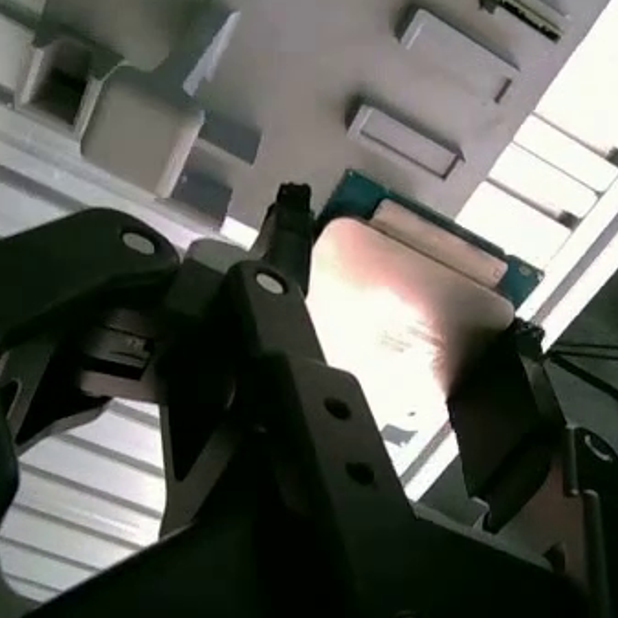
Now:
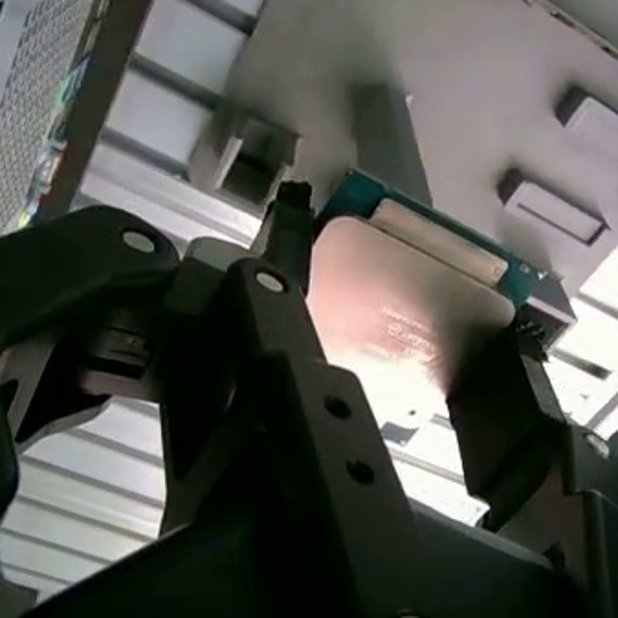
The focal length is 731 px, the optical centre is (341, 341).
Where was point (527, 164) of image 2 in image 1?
[374, 90]
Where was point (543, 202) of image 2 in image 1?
[388, 130]
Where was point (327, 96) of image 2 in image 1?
[150, 13]
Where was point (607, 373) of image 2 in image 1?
hidden
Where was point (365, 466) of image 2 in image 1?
on the gripper
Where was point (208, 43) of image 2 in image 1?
out of view
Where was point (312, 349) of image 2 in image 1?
on the gripper
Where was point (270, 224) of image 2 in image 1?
on the gripper
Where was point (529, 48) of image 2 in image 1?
out of view
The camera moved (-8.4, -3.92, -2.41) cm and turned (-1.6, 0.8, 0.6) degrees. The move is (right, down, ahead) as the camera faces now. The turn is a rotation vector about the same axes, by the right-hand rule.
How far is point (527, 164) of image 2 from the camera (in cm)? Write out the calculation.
Same point in image 1: (374, 90)
Lens distortion: small
With the camera's turn undone = (374, 90) rotated by (1.6, -0.8, -0.6) degrees = (361, 67)
Shift in x = 361 − 527 = -166 px
Pixels from centre = 361 − 341 = 20 px
Depth = (focal length × move right − pixels from centre × move ahead) ÷ shift = (731 × (-8.4) − 20 × (-2.41)) ÷ (-166) = (-6140.4 − (-48.2)) ÷ (-166) = -6092.2 ÷ (-166) = 36.7 cm
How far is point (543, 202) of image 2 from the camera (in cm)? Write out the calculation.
Same point in image 1: (388, 130)
Lens distortion: small
With the camera's turn undone = (388, 130) rotated by (1.6, -0.8, -0.6) degrees = (376, 107)
Shift in x = 376 − 543 = -167 px
Pixels from centre = 376 − 341 = 35 px
Depth = (focal length × move right − pixels from centre × move ahead) ÷ shift = (731 × (-8.4) − 35 × (-2.41)) ÷ (-167) = (-6140.4 − (-84.35)) ÷ (-167) = -6056.05 ÷ (-167) = 36.3 cm
